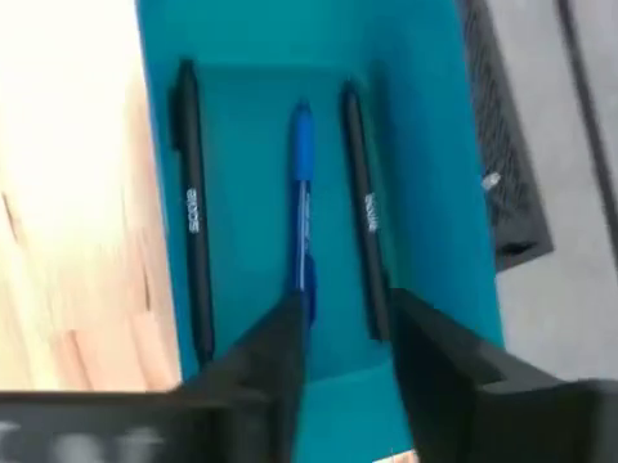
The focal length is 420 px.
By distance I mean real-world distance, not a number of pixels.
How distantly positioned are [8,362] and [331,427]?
0.142 m

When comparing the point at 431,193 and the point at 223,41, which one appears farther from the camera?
the point at 431,193

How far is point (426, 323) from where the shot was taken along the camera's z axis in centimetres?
8.3

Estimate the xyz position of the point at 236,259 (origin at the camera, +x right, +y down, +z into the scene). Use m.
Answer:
(-0.034, 0.013, 0.194)

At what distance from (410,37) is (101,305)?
183 millimetres

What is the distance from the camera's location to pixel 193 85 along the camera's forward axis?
0.189 m

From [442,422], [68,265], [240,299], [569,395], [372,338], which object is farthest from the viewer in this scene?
[372,338]

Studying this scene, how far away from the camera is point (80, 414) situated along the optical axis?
34mm

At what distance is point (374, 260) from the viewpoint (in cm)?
21.3

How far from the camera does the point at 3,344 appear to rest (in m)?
0.160

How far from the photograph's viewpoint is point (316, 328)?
205 mm

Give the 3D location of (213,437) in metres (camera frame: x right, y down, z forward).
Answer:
(-0.008, 0.018, 0.035)

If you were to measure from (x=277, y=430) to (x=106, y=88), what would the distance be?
0.572ft

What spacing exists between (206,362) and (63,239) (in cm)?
8.0

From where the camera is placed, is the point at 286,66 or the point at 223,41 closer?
the point at 223,41

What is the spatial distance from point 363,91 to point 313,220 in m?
0.074

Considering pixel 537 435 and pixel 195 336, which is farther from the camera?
pixel 195 336

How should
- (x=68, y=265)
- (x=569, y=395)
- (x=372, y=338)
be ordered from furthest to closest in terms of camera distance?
(x=372, y=338)
(x=68, y=265)
(x=569, y=395)

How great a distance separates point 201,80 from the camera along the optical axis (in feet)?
0.636

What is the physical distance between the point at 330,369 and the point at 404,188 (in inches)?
3.93

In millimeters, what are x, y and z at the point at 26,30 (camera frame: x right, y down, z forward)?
(-120, -85, 171)

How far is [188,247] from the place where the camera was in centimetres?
18.6

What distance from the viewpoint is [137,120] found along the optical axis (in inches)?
7.23
